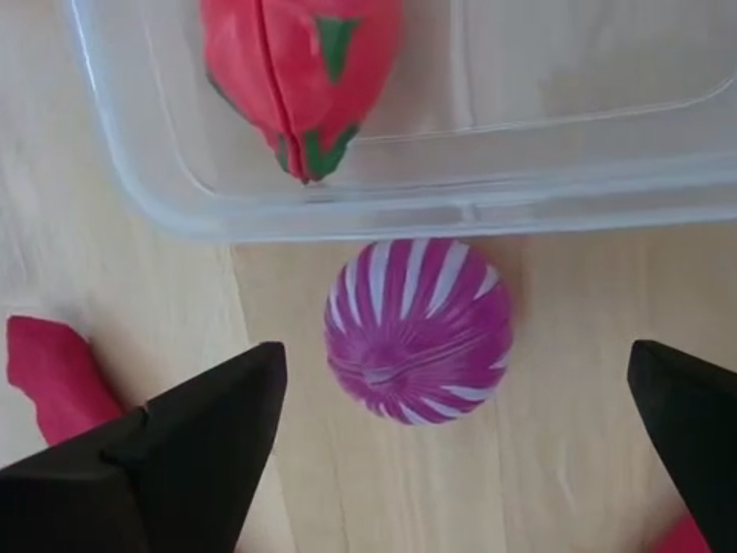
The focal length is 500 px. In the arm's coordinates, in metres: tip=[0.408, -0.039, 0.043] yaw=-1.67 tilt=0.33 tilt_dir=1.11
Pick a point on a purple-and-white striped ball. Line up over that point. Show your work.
Purple-and-white striped ball: at (418, 309)
Spot straight below the gripper: (475, 347)
Error right in the image ~ -0.013 m
Error up in the image ~ 0.009 m
Image right, in the arm's axes = (cos(yaw), sin(yaw)) = (cos(-1.67), sin(-1.67)) = (-0.099, -0.995)
Image up, in the arm's axes = (-sin(yaw), cos(yaw)) = (0.995, -0.099)
Move = error right * image right + error up * image up = -0.013 * (-0.099, -0.995) + 0.009 * (0.995, -0.099) = (0.010, 0.012) m
Target = tip + move = (0.408, -0.039) + (0.010, 0.012) = (0.418, -0.027) m
Length of the move = sqrt(0.010**2 + 0.012**2) = 0.016 m
Lined up to begin with (within 0.02 m)? 0.016 < 0.02, so yes
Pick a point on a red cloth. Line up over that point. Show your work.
Red cloth: at (52, 370)
Spot straight below the gripper: (475, 347)
Error right in the image ~ -0.187 m
Error up in the image ~ -0.042 m
Image right, in the arm's axes = (cos(yaw), sin(yaw)) = (cos(-1.67), sin(-1.67)) = (-0.099, -0.995)
Image up, in the arm's axes = (-sin(yaw), cos(yaw)) = (0.995, -0.099)
Move = error right * image right + error up * image up = -0.187 * (-0.099, -0.995) + (-0.042) * (0.995, -0.099) = (-0.023, 0.190) m
Target = tip + move = (0.408, -0.039) + (-0.023, 0.190) = (0.385, 0.151) m
Length of the move = sqrt((-0.023)**2 + 0.190**2) = 0.191 m
Lined up to begin with (within 0.02 m)? 0.191 >= 0.02, so no
